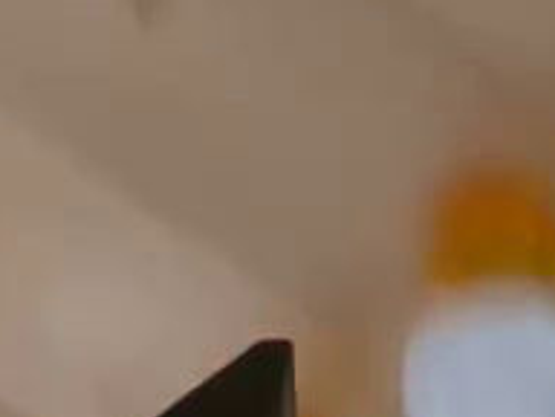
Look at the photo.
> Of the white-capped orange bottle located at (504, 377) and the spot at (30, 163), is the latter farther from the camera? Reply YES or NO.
YES.
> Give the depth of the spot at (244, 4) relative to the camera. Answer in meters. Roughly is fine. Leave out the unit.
0.23
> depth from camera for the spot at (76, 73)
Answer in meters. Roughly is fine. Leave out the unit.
0.25
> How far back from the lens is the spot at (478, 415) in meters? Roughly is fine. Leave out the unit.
0.19
